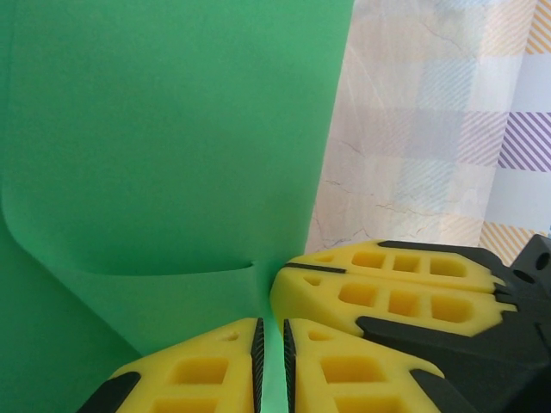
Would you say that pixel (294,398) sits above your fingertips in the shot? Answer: No.
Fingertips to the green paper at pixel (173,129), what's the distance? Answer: 6.0 centimetres from the fingertips.
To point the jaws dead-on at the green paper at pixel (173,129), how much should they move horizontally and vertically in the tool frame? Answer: The gripper should go 2.3 centimetres left and 5.5 centimetres up.
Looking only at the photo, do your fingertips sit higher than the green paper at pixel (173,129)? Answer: No.
